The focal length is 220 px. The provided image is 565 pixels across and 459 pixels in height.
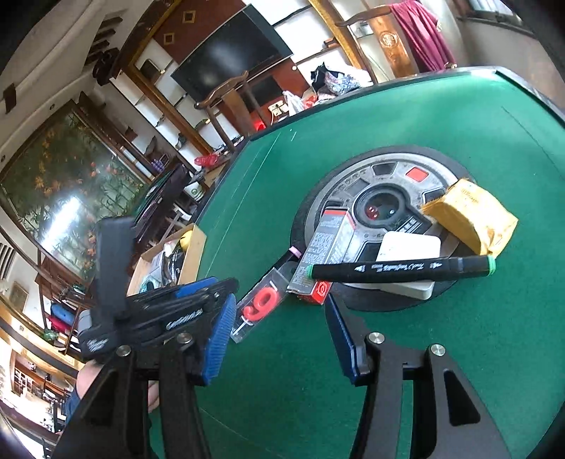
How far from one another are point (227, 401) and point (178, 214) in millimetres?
2040

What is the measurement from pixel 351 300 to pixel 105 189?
3.418 meters

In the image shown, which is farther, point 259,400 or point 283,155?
point 283,155

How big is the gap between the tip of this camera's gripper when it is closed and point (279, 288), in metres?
0.092

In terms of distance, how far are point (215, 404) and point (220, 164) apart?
2571 mm

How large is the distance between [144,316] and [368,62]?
4.383 feet

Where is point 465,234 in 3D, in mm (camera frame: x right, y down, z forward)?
(152, -4, 131)

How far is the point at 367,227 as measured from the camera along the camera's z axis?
0.704ft

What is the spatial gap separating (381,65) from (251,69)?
123.8 cm

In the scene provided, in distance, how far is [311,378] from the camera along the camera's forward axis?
15.5 centimetres

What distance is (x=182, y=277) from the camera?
1.005 ft

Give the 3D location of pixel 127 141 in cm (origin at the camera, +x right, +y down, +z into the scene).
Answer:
(-240.4, -154.9, 255.7)

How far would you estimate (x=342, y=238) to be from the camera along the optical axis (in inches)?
7.80

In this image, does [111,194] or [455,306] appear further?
[111,194]

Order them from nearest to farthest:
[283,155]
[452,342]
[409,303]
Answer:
[452,342], [409,303], [283,155]

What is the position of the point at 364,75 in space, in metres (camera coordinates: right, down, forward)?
(0.700, -1.358, 1.327)

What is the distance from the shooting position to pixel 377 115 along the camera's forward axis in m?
0.339

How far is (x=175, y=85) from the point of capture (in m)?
1.972

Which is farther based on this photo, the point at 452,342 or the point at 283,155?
the point at 283,155

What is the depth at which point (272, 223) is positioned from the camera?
12.60 inches

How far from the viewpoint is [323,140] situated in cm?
39.0

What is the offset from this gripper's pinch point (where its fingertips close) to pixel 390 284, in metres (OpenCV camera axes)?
(0.084, -0.002, 0.021)

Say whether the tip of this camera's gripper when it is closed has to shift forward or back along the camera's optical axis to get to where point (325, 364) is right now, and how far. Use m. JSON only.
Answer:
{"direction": "forward", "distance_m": 0.028}

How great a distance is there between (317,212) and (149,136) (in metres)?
3.638

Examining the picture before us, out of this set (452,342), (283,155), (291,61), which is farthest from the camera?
(291,61)

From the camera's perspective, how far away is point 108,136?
2.327 meters

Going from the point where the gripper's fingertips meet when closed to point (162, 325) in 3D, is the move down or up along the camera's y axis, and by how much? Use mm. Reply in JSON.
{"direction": "down", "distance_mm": 27}
